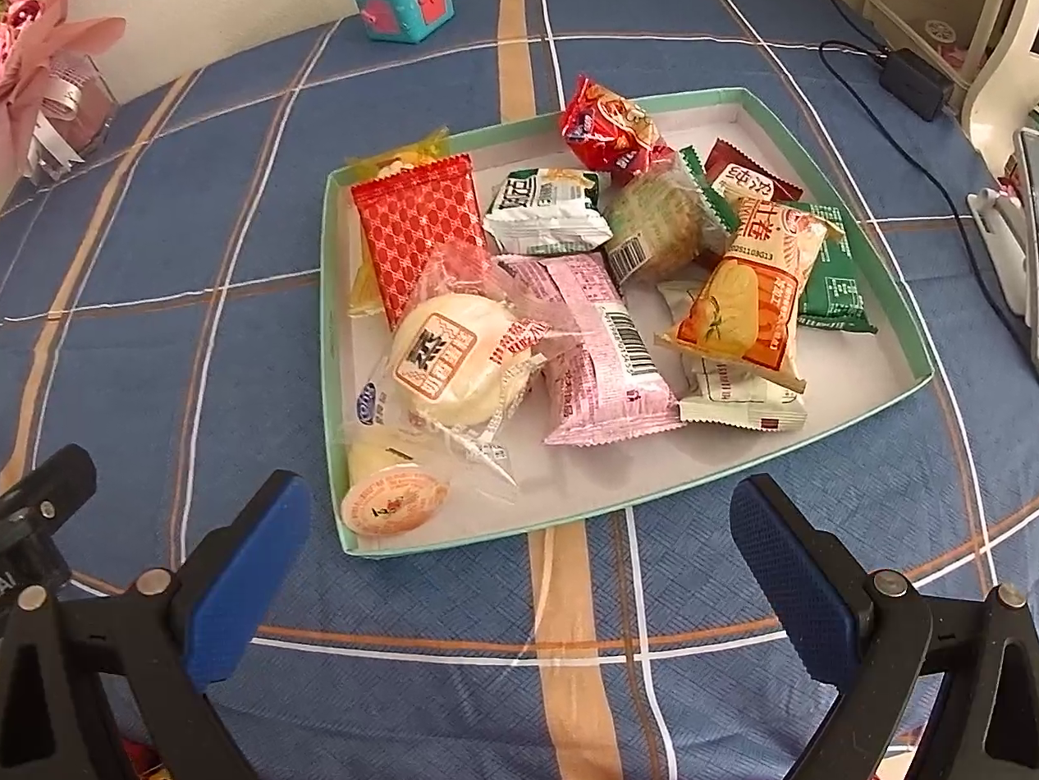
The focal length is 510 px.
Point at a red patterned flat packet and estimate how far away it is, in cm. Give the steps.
Position in the image: (420, 233)
Opposite edges: (365, 253), (483, 229)
Size in the image = √((483 − 365)² + (253 − 229)²) = 120 px
Real size ≈ 5.8 cm
Distance from the camera = focal length × real size / size in the image = 510 × 5.8 / 120 = 24.6 cm
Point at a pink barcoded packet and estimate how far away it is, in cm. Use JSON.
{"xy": [595, 360], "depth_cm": 19.9}
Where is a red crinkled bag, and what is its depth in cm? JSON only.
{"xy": [611, 128], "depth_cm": 26.0}
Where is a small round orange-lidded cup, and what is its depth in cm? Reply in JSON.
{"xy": [394, 500], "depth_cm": 19.5}
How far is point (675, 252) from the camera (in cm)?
23.1
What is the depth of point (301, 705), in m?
0.168
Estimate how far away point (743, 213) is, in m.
0.211
